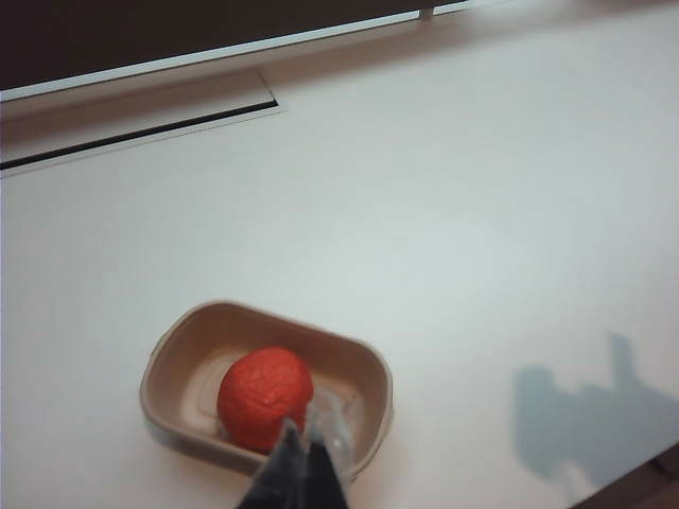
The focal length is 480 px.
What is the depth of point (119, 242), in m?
0.507
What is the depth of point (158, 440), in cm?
38.6
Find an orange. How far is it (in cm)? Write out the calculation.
Location: (263, 398)
Edge pixels: (223, 428), (308, 368)
Span in pixels = sqrt((308 - 223)**2 + (428 - 368)**2) = 104 px
True span ~ 7.3 cm
Distance from the camera = focal length * true span / span in pixels = 480 * 7.3 / 104 = 33.7 cm
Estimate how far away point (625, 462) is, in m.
0.392
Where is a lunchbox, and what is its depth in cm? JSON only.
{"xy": [171, 362], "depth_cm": 39.5}
